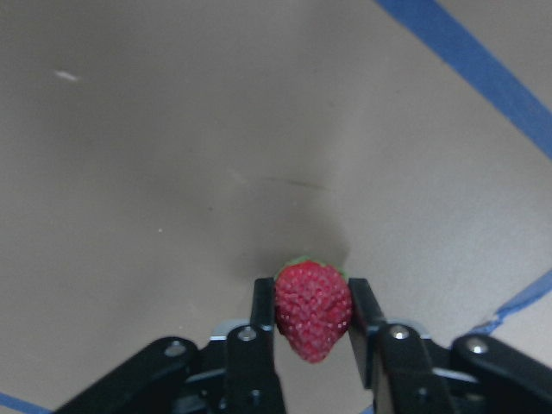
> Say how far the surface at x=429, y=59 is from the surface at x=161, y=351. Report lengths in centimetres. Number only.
11.4
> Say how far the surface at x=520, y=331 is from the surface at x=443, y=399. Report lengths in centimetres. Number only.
13.1
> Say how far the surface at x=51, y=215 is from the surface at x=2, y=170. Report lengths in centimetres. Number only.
2.2
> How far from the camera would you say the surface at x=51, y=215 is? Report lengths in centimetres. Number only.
14.8
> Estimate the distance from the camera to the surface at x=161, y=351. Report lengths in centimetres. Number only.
10.4
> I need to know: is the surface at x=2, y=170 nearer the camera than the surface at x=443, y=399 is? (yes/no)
No.
